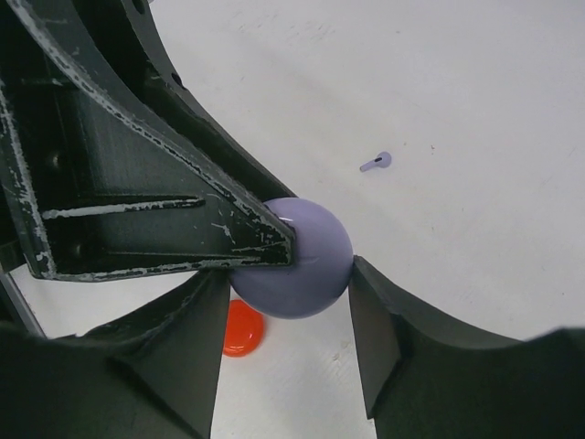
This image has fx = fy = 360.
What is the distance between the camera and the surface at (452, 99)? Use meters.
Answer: 0.389 m, roughly.
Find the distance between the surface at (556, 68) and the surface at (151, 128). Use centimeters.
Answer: Best guess: 45.3 cm.
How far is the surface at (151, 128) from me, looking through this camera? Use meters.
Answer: 0.107 m, roughly.
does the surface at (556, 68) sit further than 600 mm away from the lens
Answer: no
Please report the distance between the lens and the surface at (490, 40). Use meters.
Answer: The surface at (490, 40) sits about 0.413 m away.
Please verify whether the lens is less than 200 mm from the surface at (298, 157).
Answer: no
